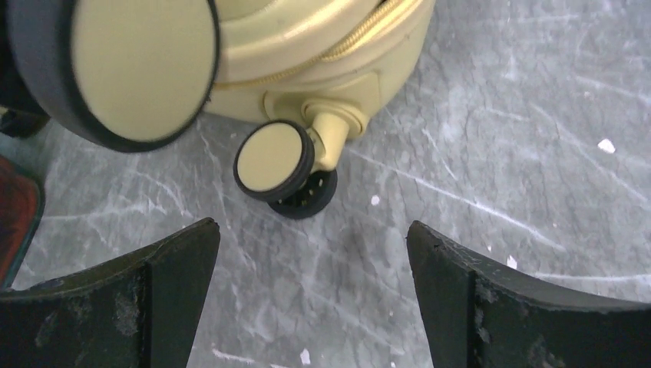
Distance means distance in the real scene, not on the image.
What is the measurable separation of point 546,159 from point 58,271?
375mm

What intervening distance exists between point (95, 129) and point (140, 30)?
0.086 ft

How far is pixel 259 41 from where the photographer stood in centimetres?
12.7

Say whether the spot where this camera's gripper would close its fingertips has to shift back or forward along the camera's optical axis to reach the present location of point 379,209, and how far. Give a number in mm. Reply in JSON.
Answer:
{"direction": "forward", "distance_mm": 84}

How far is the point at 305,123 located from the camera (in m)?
0.228

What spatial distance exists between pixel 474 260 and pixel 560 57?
0.242 meters

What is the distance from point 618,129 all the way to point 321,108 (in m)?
0.205

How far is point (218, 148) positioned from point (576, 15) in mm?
311

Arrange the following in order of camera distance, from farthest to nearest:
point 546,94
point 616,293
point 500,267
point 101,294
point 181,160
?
point 181,160 > point 546,94 > point 616,293 > point 500,267 > point 101,294

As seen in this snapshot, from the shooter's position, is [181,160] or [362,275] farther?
[181,160]

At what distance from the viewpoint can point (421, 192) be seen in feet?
0.763

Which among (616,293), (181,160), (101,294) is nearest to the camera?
(101,294)

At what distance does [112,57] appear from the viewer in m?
0.074

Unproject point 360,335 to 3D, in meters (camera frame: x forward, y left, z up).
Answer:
(0.206, -0.022, -0.093)

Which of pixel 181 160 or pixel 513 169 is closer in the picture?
pixel 513 169

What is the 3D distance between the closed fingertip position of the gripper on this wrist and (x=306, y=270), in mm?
87

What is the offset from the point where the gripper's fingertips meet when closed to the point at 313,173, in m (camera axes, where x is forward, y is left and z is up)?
(0.072, 0.001, 0.026)

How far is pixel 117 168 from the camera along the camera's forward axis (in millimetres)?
287

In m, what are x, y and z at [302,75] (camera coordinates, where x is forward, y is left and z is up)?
(0.159, 0.010, 0.053)

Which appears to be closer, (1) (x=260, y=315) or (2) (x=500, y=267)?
(2) (x=500, y=267)

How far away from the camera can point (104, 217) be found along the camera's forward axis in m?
0.271

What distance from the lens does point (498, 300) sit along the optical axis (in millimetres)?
71

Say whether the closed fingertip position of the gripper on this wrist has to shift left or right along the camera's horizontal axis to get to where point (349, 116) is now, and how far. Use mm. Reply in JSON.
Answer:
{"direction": "right", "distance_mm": 22}

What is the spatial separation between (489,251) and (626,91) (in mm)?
157

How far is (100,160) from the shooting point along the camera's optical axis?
0.961 feet

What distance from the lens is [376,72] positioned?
17.3 centimetres

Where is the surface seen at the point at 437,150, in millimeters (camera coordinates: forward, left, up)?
(242, -82, 26)
